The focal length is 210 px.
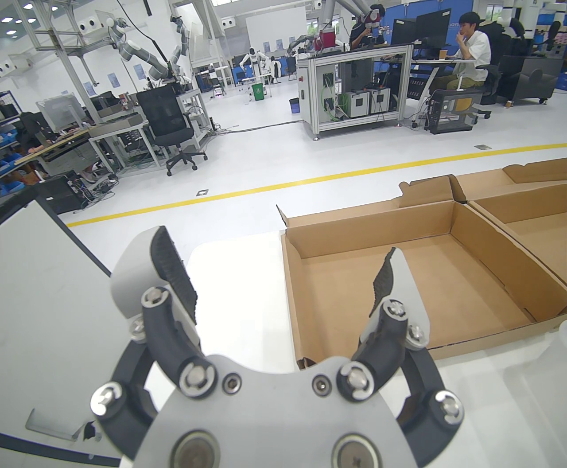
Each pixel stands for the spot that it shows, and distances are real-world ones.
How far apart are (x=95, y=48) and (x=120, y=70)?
0.470 m

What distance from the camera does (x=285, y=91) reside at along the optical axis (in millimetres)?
5351

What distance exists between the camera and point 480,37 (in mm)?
2085

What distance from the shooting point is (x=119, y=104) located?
3.326 metres

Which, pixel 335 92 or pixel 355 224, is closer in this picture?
pixel 355 224

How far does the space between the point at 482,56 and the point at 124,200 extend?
469.2 centimetres

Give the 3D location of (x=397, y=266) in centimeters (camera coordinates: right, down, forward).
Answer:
(6.1, 1.5, 10.6)

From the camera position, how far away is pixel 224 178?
2.498 m

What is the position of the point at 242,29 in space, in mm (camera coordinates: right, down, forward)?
(-834, -5144, 4965)

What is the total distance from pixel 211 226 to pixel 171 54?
376.9 cm

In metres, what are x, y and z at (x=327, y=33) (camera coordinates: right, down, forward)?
(0.618, -2.477, 2.438)

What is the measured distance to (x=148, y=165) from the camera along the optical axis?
340.2 cm

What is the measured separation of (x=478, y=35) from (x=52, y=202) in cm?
562.2

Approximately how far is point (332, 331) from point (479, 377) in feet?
0.566

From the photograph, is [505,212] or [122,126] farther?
[122,126]

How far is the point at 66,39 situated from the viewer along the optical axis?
113.32 inches

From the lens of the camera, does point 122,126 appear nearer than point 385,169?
No

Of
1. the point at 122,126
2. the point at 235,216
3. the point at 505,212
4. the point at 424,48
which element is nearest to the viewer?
the point at 505,212

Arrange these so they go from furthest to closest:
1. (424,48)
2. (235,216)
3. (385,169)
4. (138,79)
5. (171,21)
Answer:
(138,79) → (171,21) → (424,48) → (385,169) → (235,216)

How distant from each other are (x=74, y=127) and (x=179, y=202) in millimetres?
2762

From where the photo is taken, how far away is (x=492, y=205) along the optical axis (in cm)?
35.7

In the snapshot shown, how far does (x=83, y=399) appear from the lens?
36.1 cm

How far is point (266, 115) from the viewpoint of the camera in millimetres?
4273
